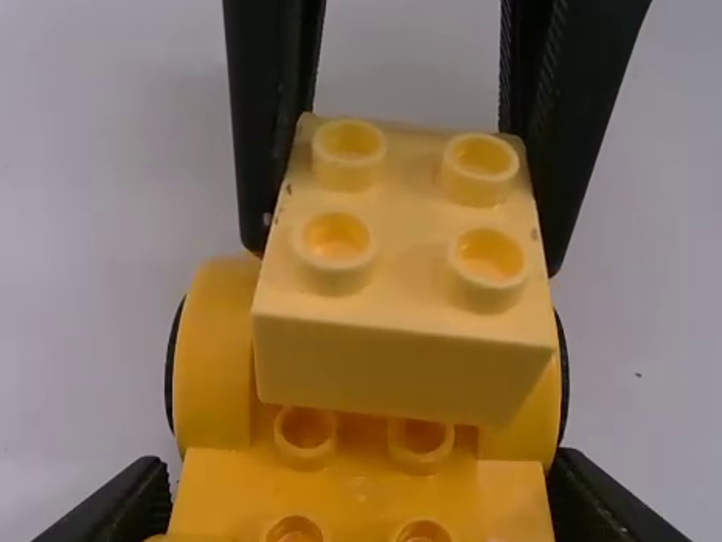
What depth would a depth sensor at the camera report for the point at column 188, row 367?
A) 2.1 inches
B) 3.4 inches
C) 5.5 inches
B
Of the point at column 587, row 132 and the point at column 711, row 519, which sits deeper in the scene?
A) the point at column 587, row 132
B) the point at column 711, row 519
B
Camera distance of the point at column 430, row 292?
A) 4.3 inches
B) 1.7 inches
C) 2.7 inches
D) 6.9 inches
C
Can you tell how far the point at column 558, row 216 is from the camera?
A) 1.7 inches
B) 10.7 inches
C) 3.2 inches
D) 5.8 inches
C
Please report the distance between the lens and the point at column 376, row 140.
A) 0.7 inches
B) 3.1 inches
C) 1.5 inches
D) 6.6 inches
B
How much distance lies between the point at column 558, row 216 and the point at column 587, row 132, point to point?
0.4 inches
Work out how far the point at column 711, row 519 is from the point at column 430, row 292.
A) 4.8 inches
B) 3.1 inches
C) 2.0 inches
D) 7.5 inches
B
